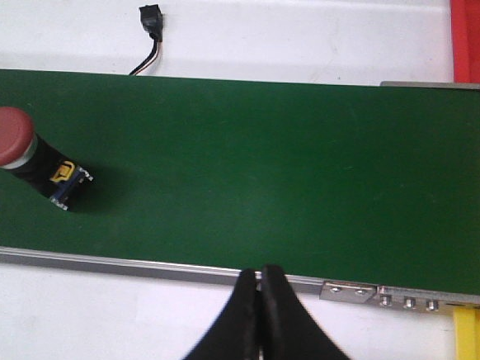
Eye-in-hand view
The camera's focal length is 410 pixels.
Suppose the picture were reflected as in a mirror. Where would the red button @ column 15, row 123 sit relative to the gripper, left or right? Right.
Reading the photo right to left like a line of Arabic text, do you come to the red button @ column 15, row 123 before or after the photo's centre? After.
